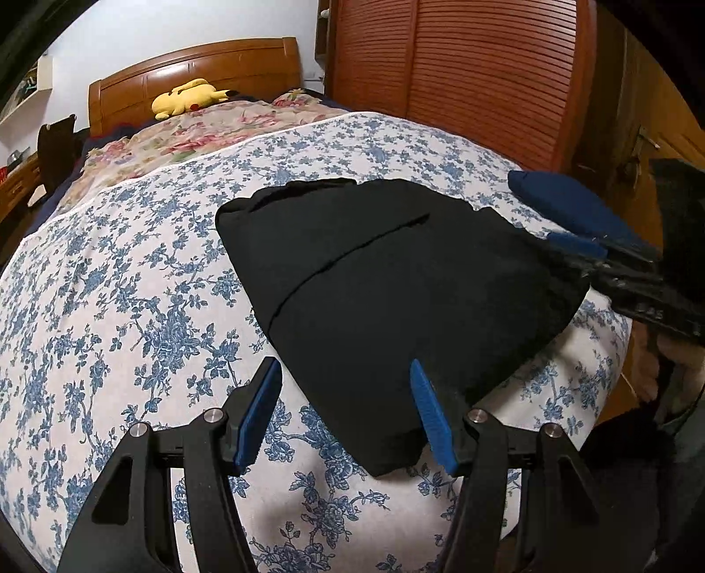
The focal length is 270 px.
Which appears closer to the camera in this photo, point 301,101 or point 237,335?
point 237,335

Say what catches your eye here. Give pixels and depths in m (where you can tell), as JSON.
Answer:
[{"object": "folded black garment", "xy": [397, 300]}, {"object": "wooden headboard", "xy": [198, 66]}, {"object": "blue-flowered bedspread", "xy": [132, 287], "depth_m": 0.259}, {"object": "yellow plush toy", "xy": [190, 97], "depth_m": 1.045}]

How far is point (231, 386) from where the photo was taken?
0.614 feet

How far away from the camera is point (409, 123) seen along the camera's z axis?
68.4 centimetres

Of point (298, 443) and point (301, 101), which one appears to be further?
point (301, 101)

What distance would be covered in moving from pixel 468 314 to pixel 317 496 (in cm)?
14.8

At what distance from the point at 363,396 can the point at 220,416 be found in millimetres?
84

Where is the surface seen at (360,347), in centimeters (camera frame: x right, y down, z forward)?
(0.9, 2.9, 15.3)

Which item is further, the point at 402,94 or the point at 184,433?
the point at 402,94

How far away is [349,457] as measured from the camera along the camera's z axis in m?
0.153

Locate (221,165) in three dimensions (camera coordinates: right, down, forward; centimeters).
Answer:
(-28.3, -30.3, 52.6)

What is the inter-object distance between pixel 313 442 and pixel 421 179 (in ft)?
1.587

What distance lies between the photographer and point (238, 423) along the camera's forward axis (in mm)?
72

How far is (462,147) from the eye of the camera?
57.4 cm

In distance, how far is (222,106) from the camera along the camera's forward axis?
112.2 cm

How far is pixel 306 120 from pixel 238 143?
321mm

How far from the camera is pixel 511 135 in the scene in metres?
0.605

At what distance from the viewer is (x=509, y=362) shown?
0.145 m
